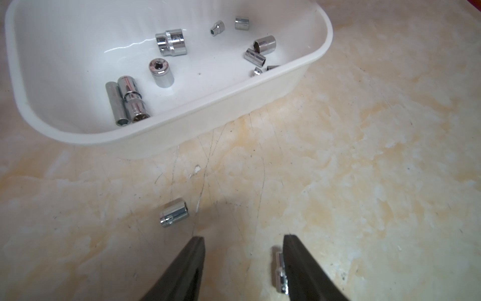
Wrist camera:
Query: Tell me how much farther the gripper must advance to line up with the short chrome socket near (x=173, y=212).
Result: around 3.8 cm
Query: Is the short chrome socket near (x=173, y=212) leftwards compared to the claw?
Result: yes
